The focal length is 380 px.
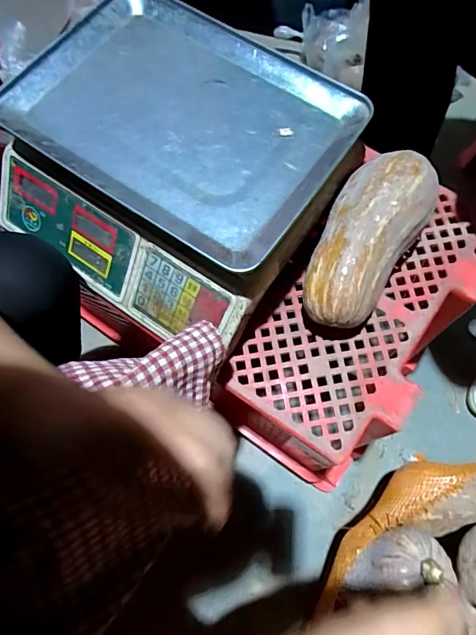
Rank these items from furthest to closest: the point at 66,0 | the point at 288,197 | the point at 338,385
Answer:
the point at 66,0 → the point at 338,385 → the point at 288,197

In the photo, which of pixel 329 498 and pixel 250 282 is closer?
pixel 250 282

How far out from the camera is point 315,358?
1.400 feet

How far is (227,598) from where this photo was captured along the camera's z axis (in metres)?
0.617

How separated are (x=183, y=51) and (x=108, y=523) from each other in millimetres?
497

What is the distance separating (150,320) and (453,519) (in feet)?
1.521

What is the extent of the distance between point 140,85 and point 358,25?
1.797 feet

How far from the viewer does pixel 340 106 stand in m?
0.407

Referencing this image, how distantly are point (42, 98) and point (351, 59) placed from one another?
0.663m

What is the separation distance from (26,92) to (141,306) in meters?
0.261

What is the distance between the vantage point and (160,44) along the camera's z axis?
0.469 m

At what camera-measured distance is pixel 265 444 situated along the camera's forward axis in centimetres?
63.2

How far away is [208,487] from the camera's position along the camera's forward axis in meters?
0.181

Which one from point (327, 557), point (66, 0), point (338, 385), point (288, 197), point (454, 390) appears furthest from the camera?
point (66, 0)

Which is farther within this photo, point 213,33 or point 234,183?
point 213,33

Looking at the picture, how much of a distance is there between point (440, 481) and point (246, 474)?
323 mm

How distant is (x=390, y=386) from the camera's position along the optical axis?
411 millimetres

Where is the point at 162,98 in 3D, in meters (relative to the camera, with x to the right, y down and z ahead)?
(-0.082, -0.238, 0.434)

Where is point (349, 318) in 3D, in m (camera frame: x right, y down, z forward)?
(0.114, 0.002, 0.384)

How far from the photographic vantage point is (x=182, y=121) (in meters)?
0.416

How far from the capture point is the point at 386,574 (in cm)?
42.2

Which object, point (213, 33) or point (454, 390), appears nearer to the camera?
point (213, 33)

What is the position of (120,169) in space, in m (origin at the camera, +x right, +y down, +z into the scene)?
(-0.117, -0.148, 0.398)
